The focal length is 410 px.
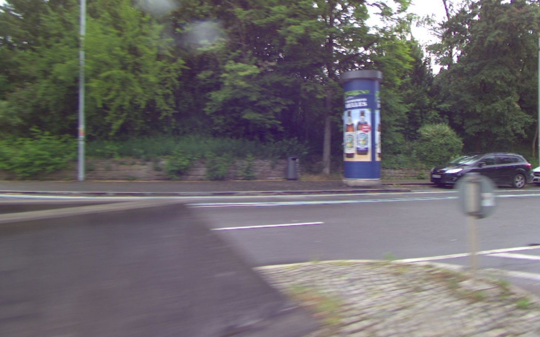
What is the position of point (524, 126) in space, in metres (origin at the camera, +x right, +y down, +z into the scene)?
(16.20, -2.57, 25.45)

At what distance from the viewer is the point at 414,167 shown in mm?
20482

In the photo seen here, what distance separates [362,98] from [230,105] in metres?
5.66

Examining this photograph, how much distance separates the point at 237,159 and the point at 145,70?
5222 millimetres

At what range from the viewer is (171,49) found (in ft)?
57.7

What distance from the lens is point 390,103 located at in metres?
18.0

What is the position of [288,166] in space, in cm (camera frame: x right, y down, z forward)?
(80, -8, 1761)

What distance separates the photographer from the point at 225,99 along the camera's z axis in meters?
17.9

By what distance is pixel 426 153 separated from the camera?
2072 cm

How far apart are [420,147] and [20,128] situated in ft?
59.5

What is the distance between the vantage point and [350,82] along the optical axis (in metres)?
14.9

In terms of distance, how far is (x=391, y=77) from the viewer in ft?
62.6

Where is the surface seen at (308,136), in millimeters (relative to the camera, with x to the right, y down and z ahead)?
(2045, -1625, 21572)

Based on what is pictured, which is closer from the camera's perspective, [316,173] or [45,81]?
[45,81]

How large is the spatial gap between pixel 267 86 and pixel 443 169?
816cm

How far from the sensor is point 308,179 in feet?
56.8

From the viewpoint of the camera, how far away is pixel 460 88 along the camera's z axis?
73.5 feet

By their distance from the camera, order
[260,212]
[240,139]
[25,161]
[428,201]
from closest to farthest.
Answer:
1. [260,212]
2. [428,201]
3. [25,161]
4. [240,139]

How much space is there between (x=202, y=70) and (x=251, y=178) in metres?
5.20

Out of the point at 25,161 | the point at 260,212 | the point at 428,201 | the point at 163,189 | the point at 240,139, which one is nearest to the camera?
the point at 260,212

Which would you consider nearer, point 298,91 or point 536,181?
point 298,91

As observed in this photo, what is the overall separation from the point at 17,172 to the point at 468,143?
22.8 meters

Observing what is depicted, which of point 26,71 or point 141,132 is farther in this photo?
point 141,132
